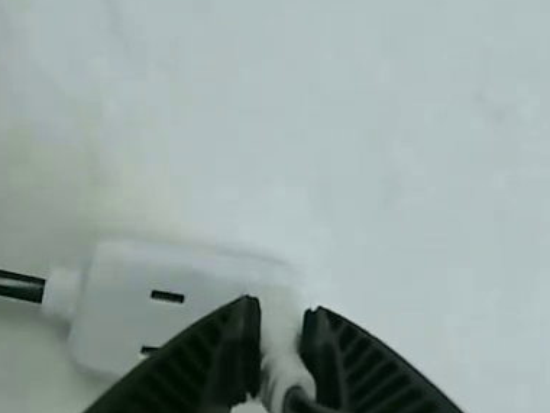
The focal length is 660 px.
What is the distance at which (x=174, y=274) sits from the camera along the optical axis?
0.149 m

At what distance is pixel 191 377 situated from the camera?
4.23 inches

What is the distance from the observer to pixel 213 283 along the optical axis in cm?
14.9

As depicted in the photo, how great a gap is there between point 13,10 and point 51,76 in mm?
15

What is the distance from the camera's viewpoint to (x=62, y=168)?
0.155m

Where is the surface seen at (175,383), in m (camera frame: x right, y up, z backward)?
(-0.016, -0.028, -0.105)

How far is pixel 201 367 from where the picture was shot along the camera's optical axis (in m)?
0.110

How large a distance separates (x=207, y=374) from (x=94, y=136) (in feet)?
0.226

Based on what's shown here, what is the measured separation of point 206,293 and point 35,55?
6.4cm

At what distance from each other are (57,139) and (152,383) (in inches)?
2.81

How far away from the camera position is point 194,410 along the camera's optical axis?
101 mm

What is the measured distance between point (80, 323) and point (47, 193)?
0.032 meters

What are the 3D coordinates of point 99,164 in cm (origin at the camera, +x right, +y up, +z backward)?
(-4.1, 1.0, -15.4)

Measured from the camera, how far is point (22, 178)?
156 millimetres

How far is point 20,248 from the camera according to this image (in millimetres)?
161

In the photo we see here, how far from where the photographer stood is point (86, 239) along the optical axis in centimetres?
15.9

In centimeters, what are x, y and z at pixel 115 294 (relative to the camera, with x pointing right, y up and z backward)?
(-3.6, -2.0, -15.0)
